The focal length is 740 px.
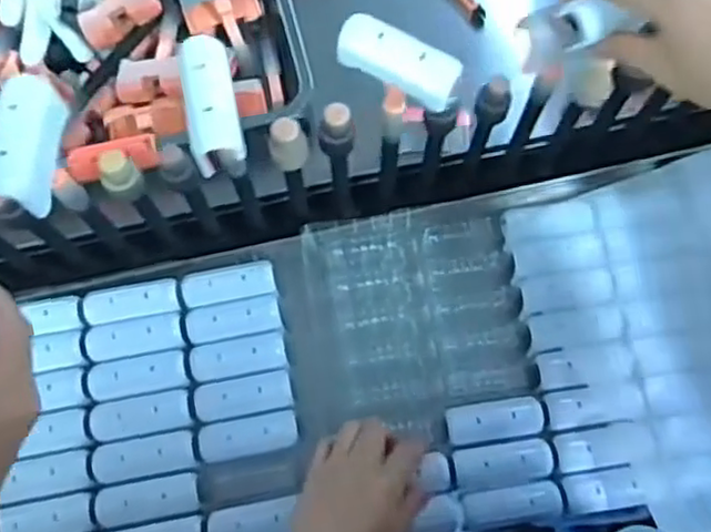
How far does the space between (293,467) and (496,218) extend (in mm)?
268

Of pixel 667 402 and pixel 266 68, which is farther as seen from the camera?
pixel 266 68

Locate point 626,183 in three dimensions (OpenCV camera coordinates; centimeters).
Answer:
(23.7, -7.2, 64.0)

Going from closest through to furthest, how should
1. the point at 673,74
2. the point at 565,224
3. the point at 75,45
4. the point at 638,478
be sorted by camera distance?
the point at 673,74 → the point at 638,478 → the point at 565,224 → the point at 75,45

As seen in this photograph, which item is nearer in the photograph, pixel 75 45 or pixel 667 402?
pixel 667 402

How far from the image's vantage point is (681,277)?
617 mm

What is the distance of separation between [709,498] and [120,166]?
1.570 feet

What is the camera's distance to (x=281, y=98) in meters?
0.71

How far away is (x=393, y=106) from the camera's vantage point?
0.50 meters

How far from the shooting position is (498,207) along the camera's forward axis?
0.64 metres

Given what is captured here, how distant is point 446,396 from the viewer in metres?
0.60

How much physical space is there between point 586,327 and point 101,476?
15.61 inches

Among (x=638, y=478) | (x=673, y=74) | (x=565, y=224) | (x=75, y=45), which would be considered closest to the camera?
(x=673, y=74)

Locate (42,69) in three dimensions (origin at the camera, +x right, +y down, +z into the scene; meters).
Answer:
(-0.302, -0.191, 0.717)

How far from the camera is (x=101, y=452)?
0.58m

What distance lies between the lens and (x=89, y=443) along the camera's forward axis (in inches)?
22.91

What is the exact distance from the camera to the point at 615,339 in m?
0.60

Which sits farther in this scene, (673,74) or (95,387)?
(95,387)

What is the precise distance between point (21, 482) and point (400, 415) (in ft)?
0.95

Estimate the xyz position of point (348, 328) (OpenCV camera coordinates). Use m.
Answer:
(-0.005, 0.052, 0.621)

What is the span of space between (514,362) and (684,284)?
160 millimetres

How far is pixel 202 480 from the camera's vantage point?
57.3 cm

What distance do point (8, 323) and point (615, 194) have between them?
48.7 cm
